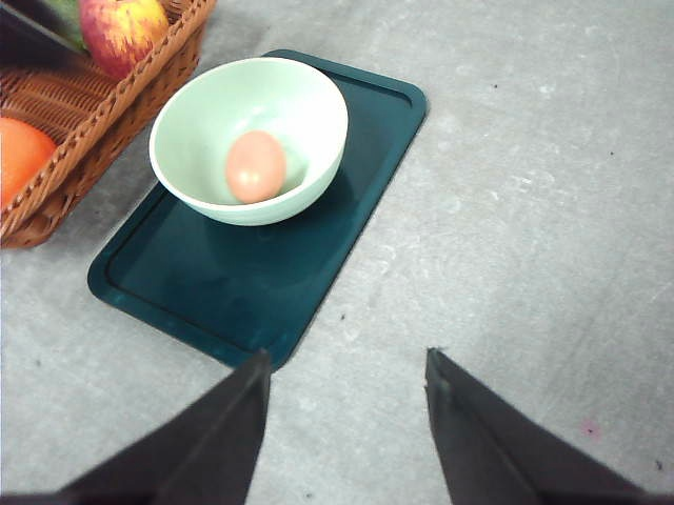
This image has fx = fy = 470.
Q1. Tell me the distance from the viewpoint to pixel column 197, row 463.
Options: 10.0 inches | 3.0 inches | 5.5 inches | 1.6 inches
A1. 3.0 inches

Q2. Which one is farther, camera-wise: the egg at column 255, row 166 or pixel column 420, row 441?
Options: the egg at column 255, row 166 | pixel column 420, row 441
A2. the egg at column 255, row 166

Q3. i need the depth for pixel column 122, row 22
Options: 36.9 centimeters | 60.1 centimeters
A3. 36.9 centimeters

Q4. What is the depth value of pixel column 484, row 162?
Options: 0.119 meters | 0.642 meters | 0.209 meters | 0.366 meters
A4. 0.366 meters

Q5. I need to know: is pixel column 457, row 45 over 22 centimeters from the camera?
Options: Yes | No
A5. Yes

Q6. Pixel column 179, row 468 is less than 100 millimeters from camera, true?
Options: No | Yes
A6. Yes

